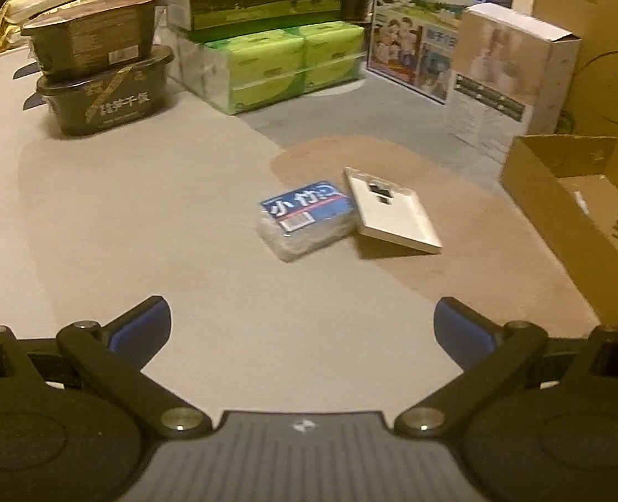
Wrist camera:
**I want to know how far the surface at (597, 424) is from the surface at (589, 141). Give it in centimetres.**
53.6 cm

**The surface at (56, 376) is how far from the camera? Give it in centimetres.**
8.2 cm

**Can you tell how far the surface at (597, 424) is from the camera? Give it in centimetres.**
5.3 cm

